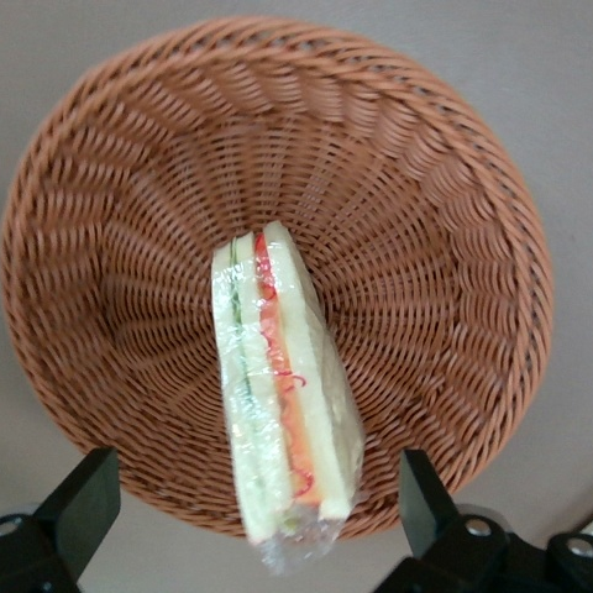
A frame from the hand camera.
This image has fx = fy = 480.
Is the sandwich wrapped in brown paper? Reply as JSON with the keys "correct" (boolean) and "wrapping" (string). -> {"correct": false, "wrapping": "clear plastic"}
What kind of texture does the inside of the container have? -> It has a woven wicker texture, with strands radiating out from the center.
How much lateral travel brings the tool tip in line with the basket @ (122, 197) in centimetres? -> left: 9.0 centimeters
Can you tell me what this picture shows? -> A plastic-wrapped sandwich on white bread lies in a round woven basket on a gray surface, with two dark gripper fingers at the bottom of the view.
